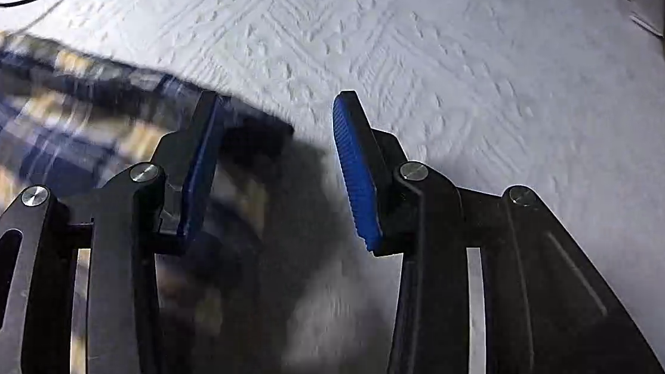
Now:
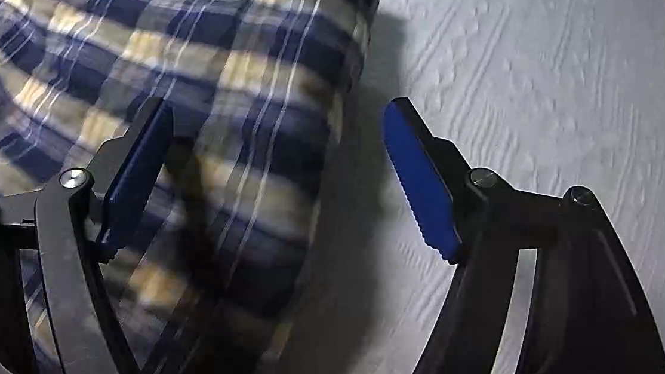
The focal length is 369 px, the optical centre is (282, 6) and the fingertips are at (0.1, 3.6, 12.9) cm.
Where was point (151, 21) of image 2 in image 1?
[5, 154]
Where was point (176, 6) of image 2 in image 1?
[31, 138]
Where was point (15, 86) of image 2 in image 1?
out of view
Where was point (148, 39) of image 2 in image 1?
[4, 180]
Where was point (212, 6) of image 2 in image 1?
[69, 149]
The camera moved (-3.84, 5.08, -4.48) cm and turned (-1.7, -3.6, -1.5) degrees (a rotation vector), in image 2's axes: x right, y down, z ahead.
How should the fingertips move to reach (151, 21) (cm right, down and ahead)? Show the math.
Same point in image 1: (5, 154)
Lens distortion: too large to triangulate
Depth ~ 16.1 cm
Right of the camera ~ -6.0 cm
Down from the camera ~ 0.7 cm
Offset = (right, down, depth) - fingertips = (-6.0, 0.7, 16.1) - (0.1, 3.6, 12.9) = (-6.1, -2.9, 3.2) cm
Would the fingertips close on that exact spot? no
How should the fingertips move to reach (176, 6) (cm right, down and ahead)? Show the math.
Same point in image 1: (31, 138)
Lens distortion: too large to triangulate
Depth ~ 16.6 cm
Right of the camera = (x - centre x) * depth / focal length = (176 - 282) * 16.6 / 369 = -4.8 cm
Down from the camera = (y - centre y) * depth / focal length = (6 - 6) * 16.6 / 369 = 0.0 cm
Offset = (right, down, depth) - fingertips = (-4.8, 0.0, 16.6) - (0.1, 3.6, 12.9) = (-4.9, -3.6, 3.7) cm
Would the fingertips close on that exact spot? no
